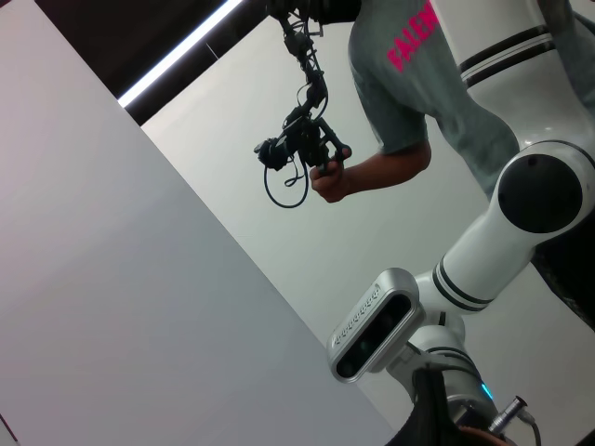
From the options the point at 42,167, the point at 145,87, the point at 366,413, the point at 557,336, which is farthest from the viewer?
the point at 145,87

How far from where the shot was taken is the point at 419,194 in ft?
8.560

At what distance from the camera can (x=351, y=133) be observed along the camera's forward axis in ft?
9.196

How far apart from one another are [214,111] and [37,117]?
6.990 ft

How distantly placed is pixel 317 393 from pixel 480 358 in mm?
1957

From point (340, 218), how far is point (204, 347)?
187.0 centimetres

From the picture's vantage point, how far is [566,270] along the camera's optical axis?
4.269ft

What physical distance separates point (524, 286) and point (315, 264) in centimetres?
93.6

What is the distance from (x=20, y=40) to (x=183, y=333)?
22.93 inches

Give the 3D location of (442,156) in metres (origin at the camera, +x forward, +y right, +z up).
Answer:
(2.661, 0.706, 0.323)

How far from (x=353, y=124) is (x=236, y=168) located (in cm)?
62.3

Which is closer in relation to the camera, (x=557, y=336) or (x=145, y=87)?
(x=557, y=336)

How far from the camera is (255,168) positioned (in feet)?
9.195

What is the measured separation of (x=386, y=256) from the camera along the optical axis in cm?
252.5

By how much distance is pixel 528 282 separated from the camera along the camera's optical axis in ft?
8.366

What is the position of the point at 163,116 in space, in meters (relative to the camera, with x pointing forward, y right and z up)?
(3.046, -0.686, 0.585)

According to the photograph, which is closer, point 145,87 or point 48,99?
point 48,99

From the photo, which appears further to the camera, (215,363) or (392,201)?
(392,201)

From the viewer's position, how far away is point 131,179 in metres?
0.876

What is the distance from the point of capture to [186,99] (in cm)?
307.1

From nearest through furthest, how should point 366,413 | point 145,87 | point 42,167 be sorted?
1. point 366,413
2. point 42,167
3. point 145,87

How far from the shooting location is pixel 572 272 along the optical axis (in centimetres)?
129.1

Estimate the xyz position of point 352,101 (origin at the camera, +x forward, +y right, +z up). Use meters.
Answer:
(2.838, 0.308, 0.620)
